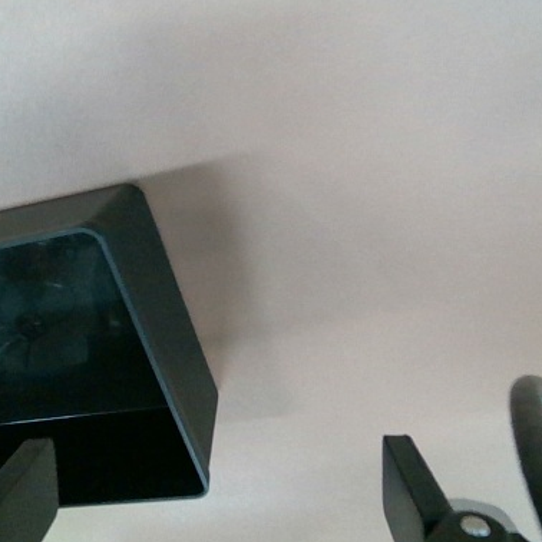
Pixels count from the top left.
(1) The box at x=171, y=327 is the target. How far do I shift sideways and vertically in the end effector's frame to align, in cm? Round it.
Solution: 5 cm left and 3 cm down
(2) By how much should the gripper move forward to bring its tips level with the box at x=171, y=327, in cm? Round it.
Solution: around 25 cm
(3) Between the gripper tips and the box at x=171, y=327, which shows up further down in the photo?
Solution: the gripper tips
